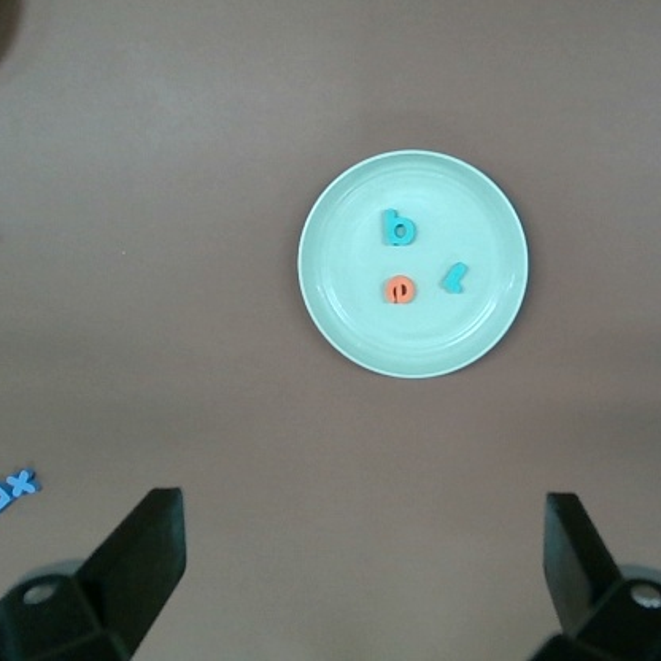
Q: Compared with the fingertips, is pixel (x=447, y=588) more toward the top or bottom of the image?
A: bottom
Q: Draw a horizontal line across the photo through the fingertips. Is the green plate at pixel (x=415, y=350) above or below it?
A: above
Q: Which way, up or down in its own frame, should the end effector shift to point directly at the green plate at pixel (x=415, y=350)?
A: down
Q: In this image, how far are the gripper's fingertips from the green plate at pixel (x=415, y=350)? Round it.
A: about 39 centimetres
